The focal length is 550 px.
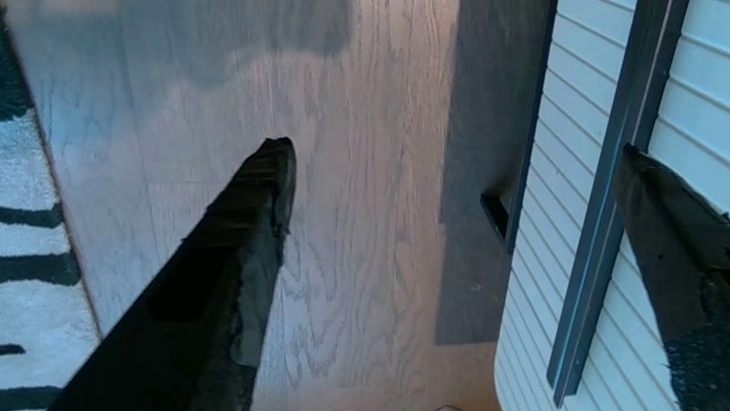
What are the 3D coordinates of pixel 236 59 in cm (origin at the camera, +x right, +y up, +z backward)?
(-11.8, 13.6, -51.3)

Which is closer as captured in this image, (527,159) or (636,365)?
(636,365)

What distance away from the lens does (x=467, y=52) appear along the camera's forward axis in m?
0.528

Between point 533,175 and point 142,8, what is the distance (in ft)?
1.212

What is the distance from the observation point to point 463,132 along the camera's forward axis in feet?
1.867

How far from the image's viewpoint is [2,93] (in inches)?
19.87

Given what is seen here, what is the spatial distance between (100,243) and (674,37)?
558mm

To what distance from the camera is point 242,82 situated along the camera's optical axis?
524 millimetres

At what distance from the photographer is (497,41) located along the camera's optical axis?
20.66 inches

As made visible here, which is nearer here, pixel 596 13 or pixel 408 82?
pixel 596 13

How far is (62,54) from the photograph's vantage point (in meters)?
0.497

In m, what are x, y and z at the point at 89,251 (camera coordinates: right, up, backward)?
(-0.286, -0.047, -0.593)

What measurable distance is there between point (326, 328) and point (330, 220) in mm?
156

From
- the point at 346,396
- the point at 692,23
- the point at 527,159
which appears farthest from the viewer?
the point at 346,396

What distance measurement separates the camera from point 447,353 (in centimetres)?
72.6

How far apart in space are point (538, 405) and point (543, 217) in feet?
0.521

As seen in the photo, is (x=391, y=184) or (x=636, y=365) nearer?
(x=636, y=365)

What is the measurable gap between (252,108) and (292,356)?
32.8cm

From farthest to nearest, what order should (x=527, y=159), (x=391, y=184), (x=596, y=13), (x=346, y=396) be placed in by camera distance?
(x=346, y=396), (x=391, y=184), (x=527, y=159), (x=596, y=13)

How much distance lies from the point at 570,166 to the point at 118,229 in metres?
0.454

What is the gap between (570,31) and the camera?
377 mm

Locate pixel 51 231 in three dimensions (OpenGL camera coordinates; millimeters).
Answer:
(-315, -26, -573)

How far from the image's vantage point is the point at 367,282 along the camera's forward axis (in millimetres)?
654
